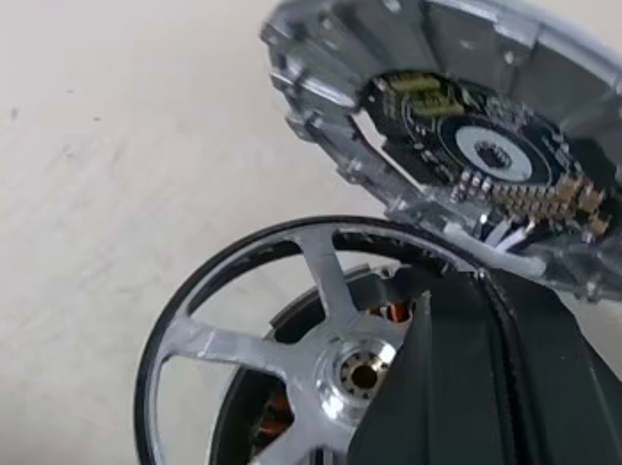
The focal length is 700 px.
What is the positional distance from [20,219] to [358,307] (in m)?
0.166

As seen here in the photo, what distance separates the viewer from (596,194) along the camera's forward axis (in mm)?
110

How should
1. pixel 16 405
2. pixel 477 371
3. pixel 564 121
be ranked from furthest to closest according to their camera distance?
pixel 16 405
pixel 564 121
pixel 477 371

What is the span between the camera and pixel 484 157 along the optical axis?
122 mm

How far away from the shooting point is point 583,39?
8.1 cm

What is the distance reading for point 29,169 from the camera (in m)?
0.259

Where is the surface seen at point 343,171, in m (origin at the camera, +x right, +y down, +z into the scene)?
(0.007, -0.012, 0.134)

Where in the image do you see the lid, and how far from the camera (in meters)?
(537,169), 0.116 meters

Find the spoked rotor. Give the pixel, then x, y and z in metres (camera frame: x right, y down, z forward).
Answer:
(263, 361), at (-0.007, 0.019, 0.106)

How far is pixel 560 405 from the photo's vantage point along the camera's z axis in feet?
0.211

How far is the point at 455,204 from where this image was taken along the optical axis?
0.432 feet

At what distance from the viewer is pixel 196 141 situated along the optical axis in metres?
0.246

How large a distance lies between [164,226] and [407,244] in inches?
4.76

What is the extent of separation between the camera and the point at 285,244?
0.127 metres

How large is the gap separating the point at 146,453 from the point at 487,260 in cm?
6.8

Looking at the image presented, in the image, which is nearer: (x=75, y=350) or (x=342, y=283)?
(x=342, y=283)

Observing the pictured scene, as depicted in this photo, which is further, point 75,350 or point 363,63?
point 75,350

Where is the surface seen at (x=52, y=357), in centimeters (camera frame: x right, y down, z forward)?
(-7.5, 3.7, 21.6)

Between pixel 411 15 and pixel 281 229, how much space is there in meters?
0.048
